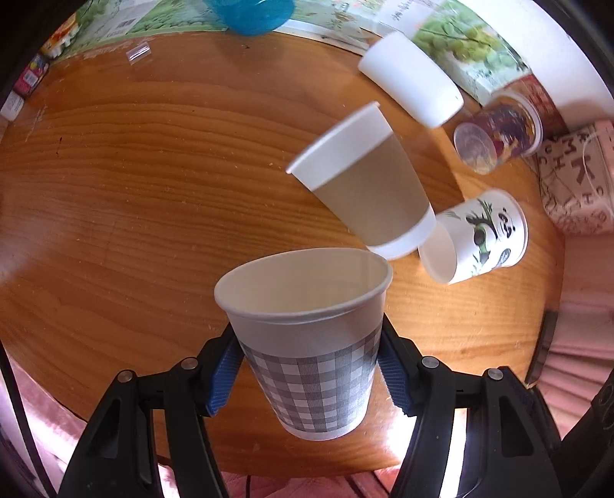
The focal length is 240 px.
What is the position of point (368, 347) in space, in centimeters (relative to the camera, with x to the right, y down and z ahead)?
(2.2, 3.3, 7.9)

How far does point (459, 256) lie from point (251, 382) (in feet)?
0.568

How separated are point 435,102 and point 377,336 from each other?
7.33 inches

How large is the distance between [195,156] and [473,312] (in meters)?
0.295

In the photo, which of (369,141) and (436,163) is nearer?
(369,141)

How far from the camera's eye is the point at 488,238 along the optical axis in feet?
0.429

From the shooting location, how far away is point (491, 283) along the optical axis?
208mm

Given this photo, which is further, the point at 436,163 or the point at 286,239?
the point at 436,163

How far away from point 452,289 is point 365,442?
175mm

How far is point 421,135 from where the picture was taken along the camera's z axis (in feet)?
0.611

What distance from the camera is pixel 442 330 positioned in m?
0.191

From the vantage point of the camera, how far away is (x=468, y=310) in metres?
0.199

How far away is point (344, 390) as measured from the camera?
0.079 metres

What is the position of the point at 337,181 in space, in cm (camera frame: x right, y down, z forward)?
(1.5, -3.6, 11.1)

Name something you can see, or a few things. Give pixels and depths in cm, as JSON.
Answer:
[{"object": "grey checked paper cup", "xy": [307, 337], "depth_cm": 6.6}, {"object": "wooden table", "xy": [134, 191], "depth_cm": 13.7}]

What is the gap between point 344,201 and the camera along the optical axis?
0.389ft

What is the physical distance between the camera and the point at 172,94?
140 millimetres

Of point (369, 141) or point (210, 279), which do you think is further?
point (210, 279)
